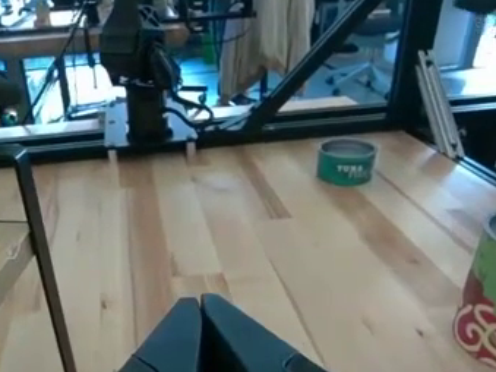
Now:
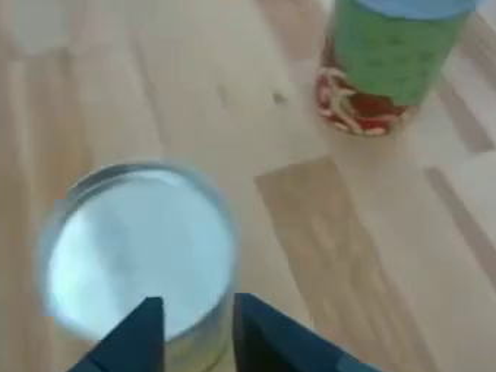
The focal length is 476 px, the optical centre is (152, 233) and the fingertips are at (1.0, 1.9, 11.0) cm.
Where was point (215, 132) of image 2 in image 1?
[367, 352]
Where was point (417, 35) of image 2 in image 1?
out of view
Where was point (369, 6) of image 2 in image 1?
out of view
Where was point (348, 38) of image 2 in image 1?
out of view
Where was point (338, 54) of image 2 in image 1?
[486, 293]
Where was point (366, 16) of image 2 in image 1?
out of view
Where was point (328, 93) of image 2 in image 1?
[475, 327]
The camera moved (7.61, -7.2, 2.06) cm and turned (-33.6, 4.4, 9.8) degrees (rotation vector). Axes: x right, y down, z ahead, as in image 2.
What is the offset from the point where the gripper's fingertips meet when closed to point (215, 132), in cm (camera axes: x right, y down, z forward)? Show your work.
In image 1: (367, 352)
Lens distortion: small
With the camera's turn undone = (367, 352) rotated by (33.6, -4.4, -9.8) degrees = (326, 28)
Disparity in x = 326 − 215 = 111 px
Pixels from centre = 326 − 152 = 174 px
Depth = (focal length × move right − pixels from centre × move ahead) ÷ disparity = (476 × 7.61 − 174 × 2.06) ÷ 111 = (3622.36 − 358.44) ÷ 111 = 3263.92 ÷ 111 = 29.4 cm
Right of the camera = (x − centre x) × depth ÷ focal length = (215 − 152) × 29.4 ÷ 476 = 3.9 cm
Down from the camera = (y − centre y) × depth ÷ focal length = (132 − 233) × 29.4 ÷ 476 = -6.2 cm
Offset = (right, down, depth) − fingertips = (3.9, -6.2, 29.4) − (1.0, 1.9, 11.0) = (2.9, -8.1, 18.4) cm
Would closing now pinch that exact spot? no
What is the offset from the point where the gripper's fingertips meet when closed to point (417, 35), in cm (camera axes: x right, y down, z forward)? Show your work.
In image 1: out of view, so can't triangulate
Estimated depth ≈ 20.8 cm
Right of the camera ≈ 11.7 cm
Down from the camera ≈ -8.8 cm
Offset = (right, down, depth) − fingertips = (11.7, -8.8, 20.8) − (1.0, 1.9, 11.0) = (10.7, -10.7, 9.8) cm
Would closing now pinch that exact spot? no
